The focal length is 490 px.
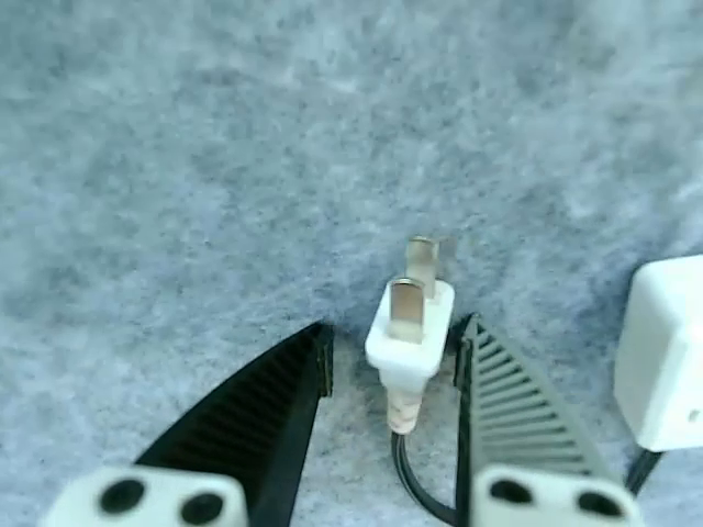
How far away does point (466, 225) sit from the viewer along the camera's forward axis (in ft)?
0.382

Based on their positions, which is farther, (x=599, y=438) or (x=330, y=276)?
(x=599, y=438)

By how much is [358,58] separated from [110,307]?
90 millimetres

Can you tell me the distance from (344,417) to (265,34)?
11.1 centimetres

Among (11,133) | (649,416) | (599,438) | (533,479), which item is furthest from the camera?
(599,438)

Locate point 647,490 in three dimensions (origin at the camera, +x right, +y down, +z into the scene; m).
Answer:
(0.103, 0.080, 0.174)

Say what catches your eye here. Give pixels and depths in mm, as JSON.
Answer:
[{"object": "white socket block", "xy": [664, 351], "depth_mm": 115}, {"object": "white two-prong plug", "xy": [410, 342], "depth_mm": 111}]

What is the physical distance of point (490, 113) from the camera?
0.334 ft

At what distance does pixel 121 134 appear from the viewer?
10.5cm

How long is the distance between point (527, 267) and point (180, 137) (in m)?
0.086

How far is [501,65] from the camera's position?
0.317ft

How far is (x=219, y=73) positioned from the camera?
9.9 centimetres

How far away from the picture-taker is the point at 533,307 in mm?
130

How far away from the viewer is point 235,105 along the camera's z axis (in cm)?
10.3

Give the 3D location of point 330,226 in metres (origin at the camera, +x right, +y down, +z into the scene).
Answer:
(-0.005, -0.009, 0.117)

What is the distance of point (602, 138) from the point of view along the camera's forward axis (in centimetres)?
10.5

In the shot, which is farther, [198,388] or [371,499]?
[371,499]

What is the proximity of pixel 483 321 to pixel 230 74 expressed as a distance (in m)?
0.082
